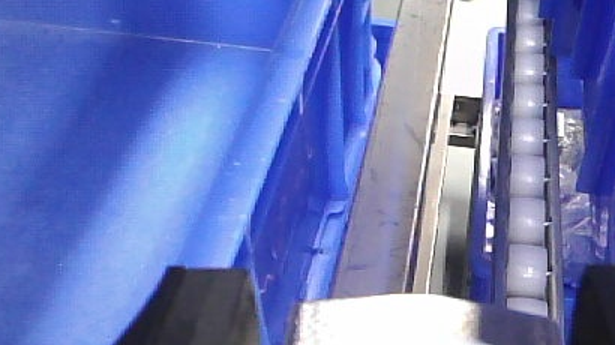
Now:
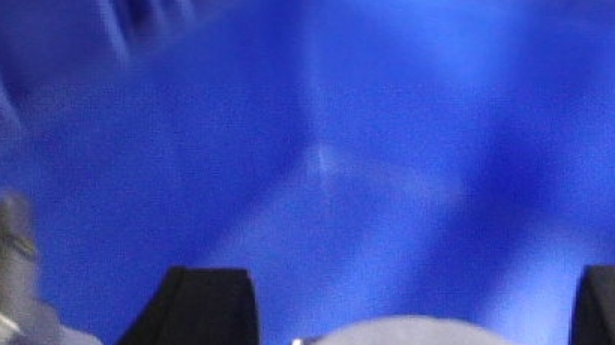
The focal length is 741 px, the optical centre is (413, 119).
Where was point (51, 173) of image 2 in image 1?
out of view
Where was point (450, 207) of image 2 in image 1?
[117, 43]
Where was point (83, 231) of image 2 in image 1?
out of view
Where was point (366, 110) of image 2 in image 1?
out of view
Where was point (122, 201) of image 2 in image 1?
out of view
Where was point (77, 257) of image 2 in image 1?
out of view
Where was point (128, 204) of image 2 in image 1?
out of view
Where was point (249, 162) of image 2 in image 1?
out of view
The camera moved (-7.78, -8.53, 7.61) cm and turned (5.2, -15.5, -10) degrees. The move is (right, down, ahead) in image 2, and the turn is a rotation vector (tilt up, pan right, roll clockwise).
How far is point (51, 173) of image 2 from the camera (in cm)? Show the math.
In image 1: out of view, so can't triangulate
Estimated depth: about 34.0 cm
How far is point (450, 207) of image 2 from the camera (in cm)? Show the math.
In image 1: (117, 43)
Lens distortion: small
With the camera's turn undone = (117, 43) rotated by (-5.2, 15.5, 10) degrees = (342, 83)
Disparity in y = 83 - 207 = -124 px
Pixels from centre = 83 - 119 = -36 px
Depth = (focal length * move down - pixels from centre * move ahead) / disparity = (741 * (-8.53) - (-36) * 7.61) / (-124) = (-6320.73 - (-273.96)) / (-124) = -6046.77 / (-124) = 48.8 cm
